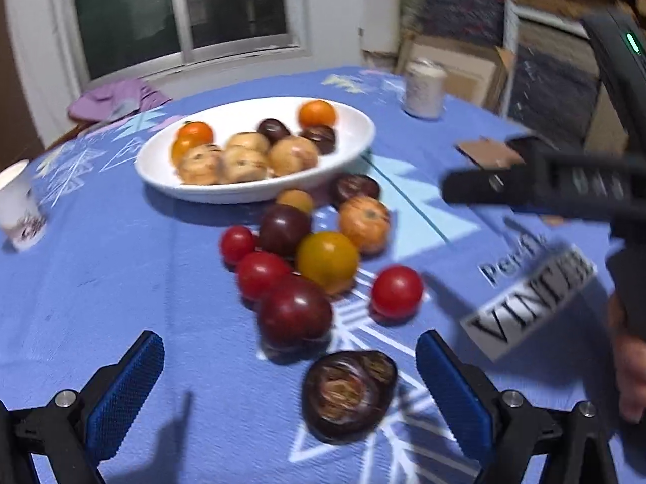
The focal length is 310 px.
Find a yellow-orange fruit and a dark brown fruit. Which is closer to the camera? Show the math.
Yellow-orange fruit: pixel (327, 258), depth ≈ 17.0 cm
Dark brown fruit: pixel (348, 395), depth ≈ 12.1 cm
Comparison: 12.1 < 17.0
Answer: dark brown fruit
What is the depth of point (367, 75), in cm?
59.9
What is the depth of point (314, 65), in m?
1.359
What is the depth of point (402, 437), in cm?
11.5
